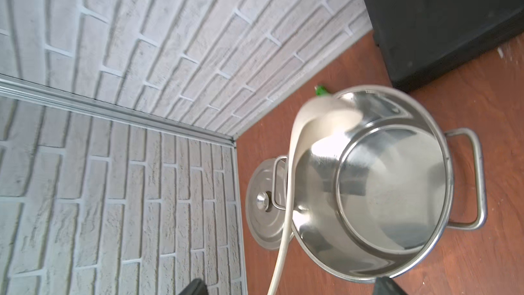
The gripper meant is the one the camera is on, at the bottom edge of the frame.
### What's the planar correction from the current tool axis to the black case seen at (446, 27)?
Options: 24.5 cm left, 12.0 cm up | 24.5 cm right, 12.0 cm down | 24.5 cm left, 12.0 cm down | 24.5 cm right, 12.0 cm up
24.5 cm right, 12.0 cm up

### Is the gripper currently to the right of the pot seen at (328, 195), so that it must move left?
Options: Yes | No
No

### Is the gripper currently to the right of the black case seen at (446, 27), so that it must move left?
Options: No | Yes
No

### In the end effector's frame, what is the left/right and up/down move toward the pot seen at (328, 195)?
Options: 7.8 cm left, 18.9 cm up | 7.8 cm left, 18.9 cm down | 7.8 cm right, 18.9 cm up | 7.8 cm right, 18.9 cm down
7.8 cm right, 18.9 cm down

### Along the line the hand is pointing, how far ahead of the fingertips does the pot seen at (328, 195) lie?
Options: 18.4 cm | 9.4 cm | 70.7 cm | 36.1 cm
36.1 cm

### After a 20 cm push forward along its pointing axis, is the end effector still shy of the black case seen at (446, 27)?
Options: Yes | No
Yes

